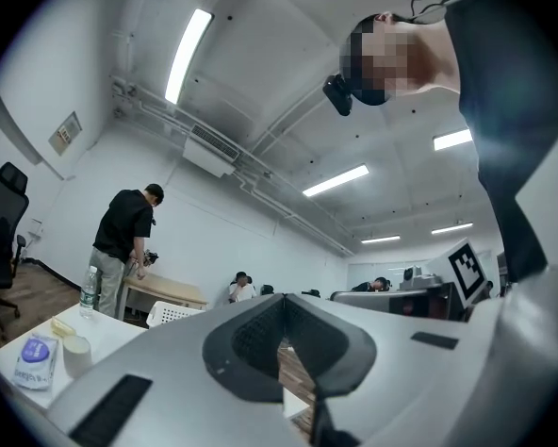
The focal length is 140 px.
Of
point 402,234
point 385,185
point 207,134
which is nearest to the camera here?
point 207,134

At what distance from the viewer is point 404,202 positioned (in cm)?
328.1

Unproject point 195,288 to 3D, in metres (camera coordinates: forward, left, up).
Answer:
(2.059, 1.395, -1.076)

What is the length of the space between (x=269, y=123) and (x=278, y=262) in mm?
3006

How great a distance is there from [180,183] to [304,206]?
3259 millimetres

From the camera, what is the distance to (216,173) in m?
2.624

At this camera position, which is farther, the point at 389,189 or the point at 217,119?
the point at 389,189

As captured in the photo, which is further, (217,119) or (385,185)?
(385,185)

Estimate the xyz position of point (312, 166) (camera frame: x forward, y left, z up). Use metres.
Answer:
(3.075, -0.758, 1.301)

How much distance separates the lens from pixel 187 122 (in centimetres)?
203.5

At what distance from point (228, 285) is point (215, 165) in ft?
7.570

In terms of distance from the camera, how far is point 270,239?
11.499 ft

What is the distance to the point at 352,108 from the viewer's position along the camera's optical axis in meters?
1.737

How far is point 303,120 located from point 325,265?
4.376m

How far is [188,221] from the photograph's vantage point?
2381 mm

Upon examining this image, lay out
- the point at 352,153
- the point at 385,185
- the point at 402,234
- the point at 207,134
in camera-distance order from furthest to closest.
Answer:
the point at 402,234
the point at 385,185
the point at 352,153
the point at 207,134

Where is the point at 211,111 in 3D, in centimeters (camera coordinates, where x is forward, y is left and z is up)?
(199.6, 117.8, 196.3)

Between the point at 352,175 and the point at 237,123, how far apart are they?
2128mm

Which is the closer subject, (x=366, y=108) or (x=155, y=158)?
(x=366, y=108)

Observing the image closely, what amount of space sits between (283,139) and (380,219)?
4143 mm

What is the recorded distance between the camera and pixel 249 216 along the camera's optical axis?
10.631 ft

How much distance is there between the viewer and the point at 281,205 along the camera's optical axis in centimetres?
312.1

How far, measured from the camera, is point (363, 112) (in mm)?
1738
